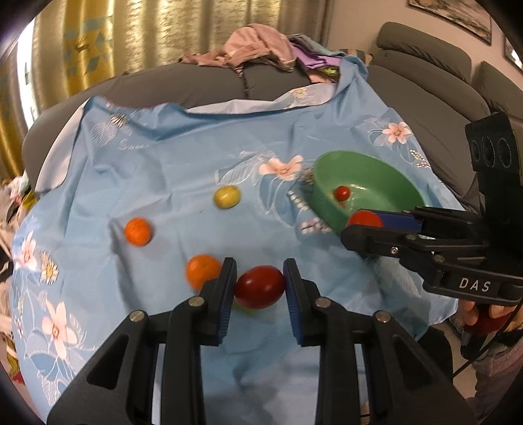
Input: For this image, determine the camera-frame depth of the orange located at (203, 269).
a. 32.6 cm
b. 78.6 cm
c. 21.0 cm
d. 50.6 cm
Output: c
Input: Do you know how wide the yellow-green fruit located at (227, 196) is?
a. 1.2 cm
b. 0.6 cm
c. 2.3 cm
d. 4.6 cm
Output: d
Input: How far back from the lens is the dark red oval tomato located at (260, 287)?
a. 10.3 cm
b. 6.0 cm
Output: a
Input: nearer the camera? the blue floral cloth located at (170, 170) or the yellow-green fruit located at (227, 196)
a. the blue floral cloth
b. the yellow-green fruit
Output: b
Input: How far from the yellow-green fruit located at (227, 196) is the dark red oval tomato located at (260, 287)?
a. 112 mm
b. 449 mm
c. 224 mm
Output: c
